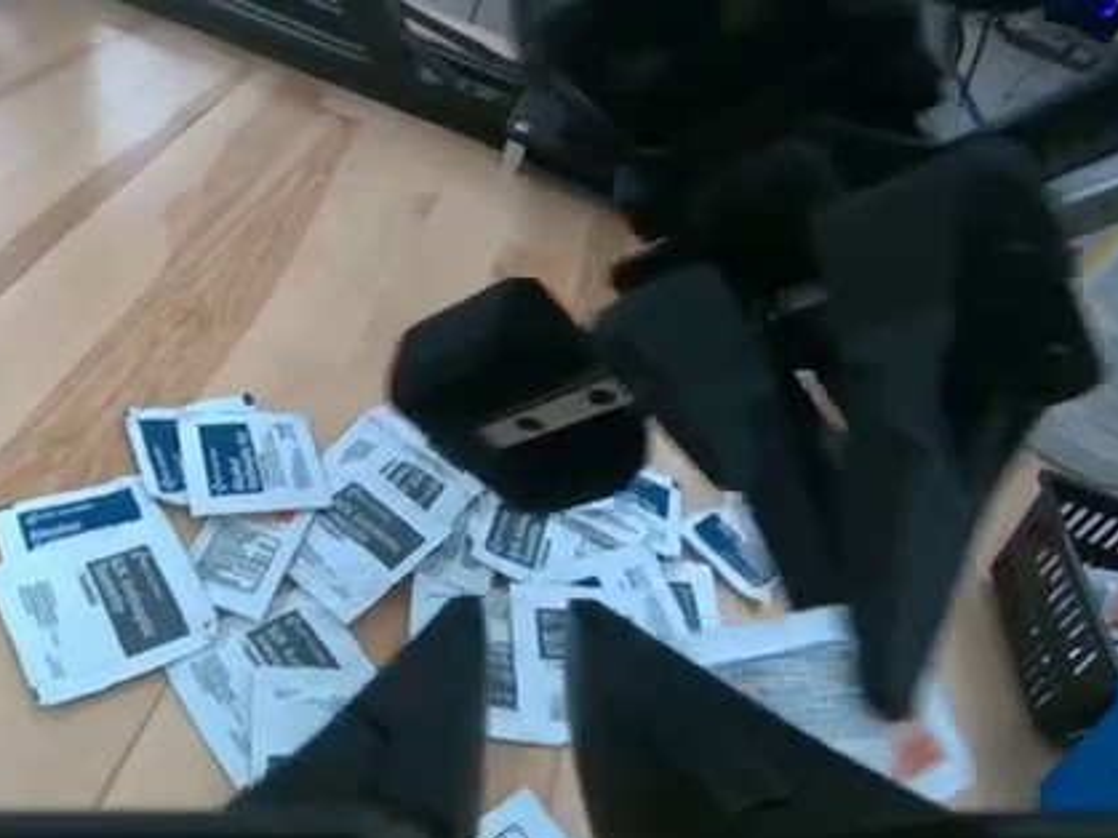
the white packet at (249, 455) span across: 0.049 m
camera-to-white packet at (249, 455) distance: 0.320 m
